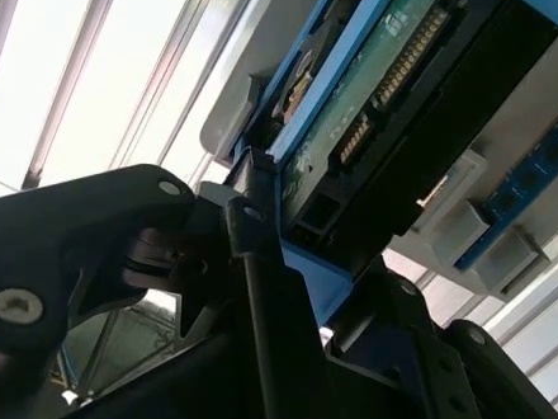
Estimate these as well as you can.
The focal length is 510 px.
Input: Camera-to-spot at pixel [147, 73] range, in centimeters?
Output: 26.1 cm
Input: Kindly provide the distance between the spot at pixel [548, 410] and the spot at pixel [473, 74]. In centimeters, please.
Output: 7.0 cm
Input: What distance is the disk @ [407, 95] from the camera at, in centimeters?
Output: 10.9 cm
